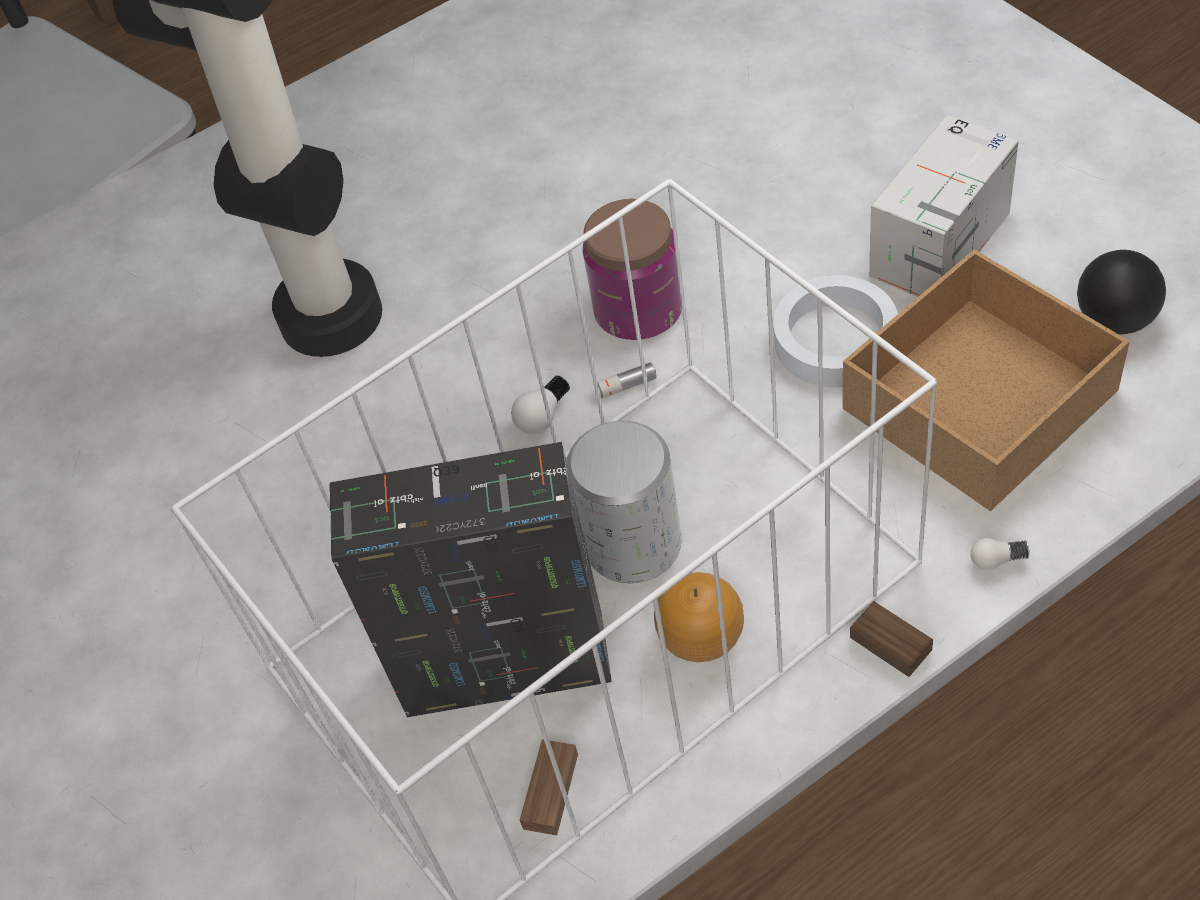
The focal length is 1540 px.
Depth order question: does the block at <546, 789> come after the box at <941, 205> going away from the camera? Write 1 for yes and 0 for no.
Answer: 0
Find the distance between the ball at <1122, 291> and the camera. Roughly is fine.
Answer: 119 cm
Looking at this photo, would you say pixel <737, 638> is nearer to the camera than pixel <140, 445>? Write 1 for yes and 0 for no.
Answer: 1
